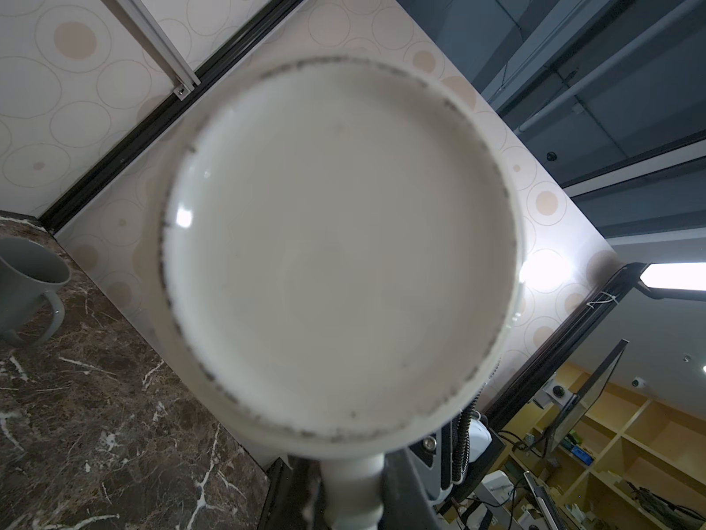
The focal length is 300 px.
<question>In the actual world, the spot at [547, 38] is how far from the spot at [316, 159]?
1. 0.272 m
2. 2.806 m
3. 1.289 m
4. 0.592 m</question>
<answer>2. 2.806 m</answer>
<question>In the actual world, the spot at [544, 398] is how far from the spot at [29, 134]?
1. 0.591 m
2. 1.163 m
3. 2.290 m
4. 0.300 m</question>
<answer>2. 1.163 m</answer>
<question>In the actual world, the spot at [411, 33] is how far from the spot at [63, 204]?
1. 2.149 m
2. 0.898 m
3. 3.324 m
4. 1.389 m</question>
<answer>2. 0.898 m</answer>
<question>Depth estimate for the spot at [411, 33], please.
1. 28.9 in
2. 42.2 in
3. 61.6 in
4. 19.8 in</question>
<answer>1. 28.9 in</answer>
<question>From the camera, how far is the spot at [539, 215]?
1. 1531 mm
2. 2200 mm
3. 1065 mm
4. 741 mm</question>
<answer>4. 741 mm</answer>
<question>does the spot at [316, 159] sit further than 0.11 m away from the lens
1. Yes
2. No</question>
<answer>2. No</answer>
